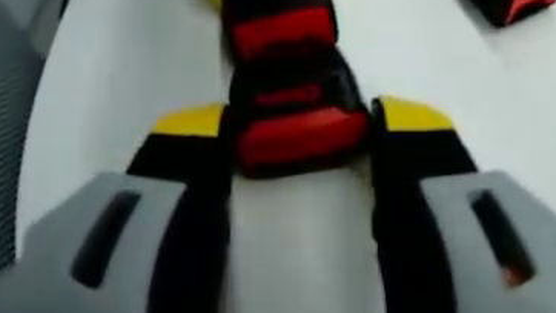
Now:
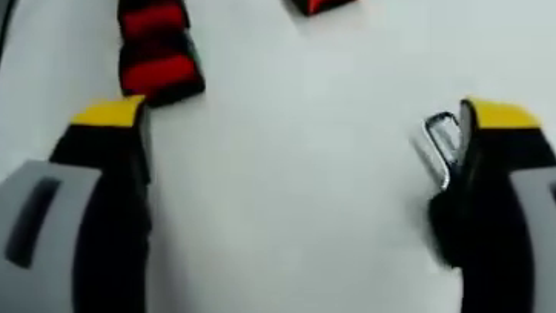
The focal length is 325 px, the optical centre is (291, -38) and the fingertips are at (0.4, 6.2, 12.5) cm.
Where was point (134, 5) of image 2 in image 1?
[250, 10]
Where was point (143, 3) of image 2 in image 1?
[265, 9]
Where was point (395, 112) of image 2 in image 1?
out of view
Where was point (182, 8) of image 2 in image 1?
[328, 13]
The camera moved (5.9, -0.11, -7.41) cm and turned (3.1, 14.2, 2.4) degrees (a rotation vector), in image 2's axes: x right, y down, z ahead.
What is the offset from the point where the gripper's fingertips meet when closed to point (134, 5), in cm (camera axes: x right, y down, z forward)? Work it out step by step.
In image 1: (250, 10)
Lens distortion: too large to triangulate
Depth ≈ 20.1 cm
Right of the camera ≈ -10.7 cm
Down from the camera ≈ 3.0 cm
From the fingertips = (right, down, depth) - fingertips = (-10.7, 3.0, 20.1) - (0.4, 6.2, 12.5) = (-11.1, -3.2, 7.6) cm
Between the fingers? no
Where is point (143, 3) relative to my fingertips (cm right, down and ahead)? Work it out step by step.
In image 1: (265, 9)
Lens distortion: too large to triangulate
Depth ≈ 20.3 cm
Right of the camera ≈ -10.1 cm
Down from the camera ≈ 2.8 cm
From the fingertips = (right, down, depth) - fingertips = (-10.1, 2.8, 20.3) - (0.4, 6.2, 12.5) = (-10.5, -3.4, 7.8) cm
Between the fingers? no
